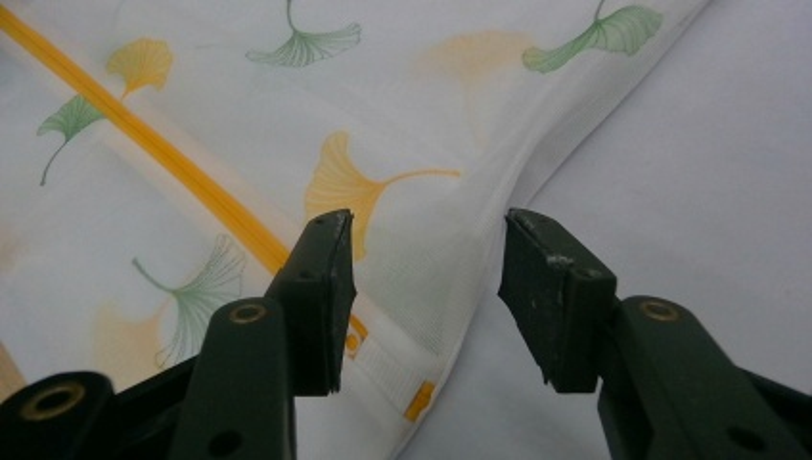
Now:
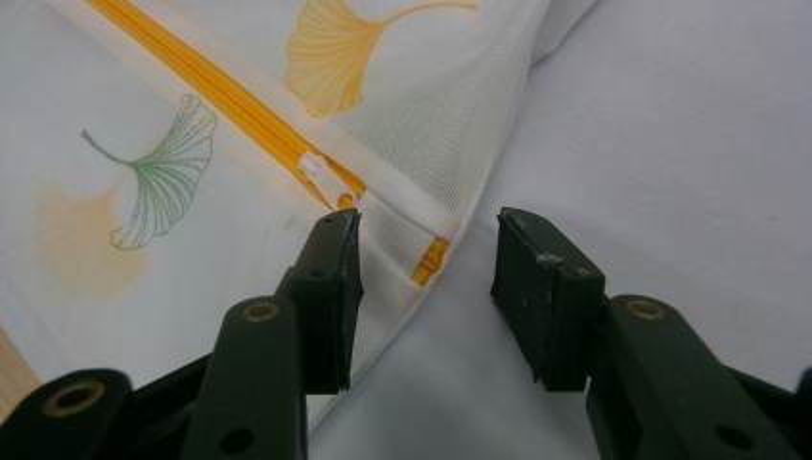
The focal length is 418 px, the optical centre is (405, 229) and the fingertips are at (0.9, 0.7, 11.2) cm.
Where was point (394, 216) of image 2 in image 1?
[390, 361]
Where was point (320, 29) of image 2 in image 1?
[332, 184]
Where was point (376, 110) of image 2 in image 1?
[377, 265]
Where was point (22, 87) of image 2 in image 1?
[86, 214]
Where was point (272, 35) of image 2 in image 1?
[295, 181]
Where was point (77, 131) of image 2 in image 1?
[129, 258]
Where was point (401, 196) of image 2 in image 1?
[396, 343]
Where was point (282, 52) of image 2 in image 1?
[300, 202]
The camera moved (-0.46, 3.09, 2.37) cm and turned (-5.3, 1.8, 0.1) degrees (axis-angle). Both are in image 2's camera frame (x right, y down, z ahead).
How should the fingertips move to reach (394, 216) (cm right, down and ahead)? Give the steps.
In image 1: (390, 361)
Lens distortion: small
Corrected for the turn = (390, 361) rotated by (5.3, -1.8, -0.1) degrees = (378, 320)
Disparity in y = 320 - 216 = 104 px
Pixels from centre = 320 - 229 = 91 px
Depth = (focal length * move down - pixels from centre * move ahead) / disparity = (418 * 3.09 - 91 * 2.37) / 104 = (1291.62 - 215.67) / 104 = 1075.95 / 104 = 10.3 cm
Right of the camera = (x - centre x) * depth / focal length = (394 - 405) * 10.3 / 418 = -0.3 cm
Down from the camera = (y - centre y) * depth / focal length = (216 - 229) * 10.3 / 418 = -0.3 cm
Offset = (right, down, depth) - fingertips = (-0.3, -0.3, 10.3) - (0.9, 0.7, 11.2) = (-1.2, -1.0, -0.9) cm
Would closing now pinch that exact spot? maybe
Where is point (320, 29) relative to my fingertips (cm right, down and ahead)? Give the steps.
In image 1: (332, 184)
Lens distortion: small
Corrected for the turn = (332, 184) rotated by (5.3, -1.8, -0.1) degrees = (317, 144)
Disparity in y = 144 - 29 = 115 px
Pixels from centre = 144 - 229 = -85 px
Depth = (focal length * move down - pixels from centre * move ahead) / disparity = (418 * 3.09 - (-85) * 2.37) / 115 = (1291.62 - (-201.45)) / 115 = 1493.07 / 115 = 13.0 cm
Right of the camera = (x - centre x) * depth / focal length = (320 - 405) * 13.0 / 418 = -2.6 cm
Down from the camera = (y - centre y) * depth / focal length = (29 - 229) * 13.0 / 418 = -6.2 cm
Offset = (right, down, depth) - fingertips = (-2.6, -6.2, 13.0) - (0.9, 0.7, 11.2) = (-3.5, -6.9, 1.8) cm
Would closing now pinch that exact spot? no
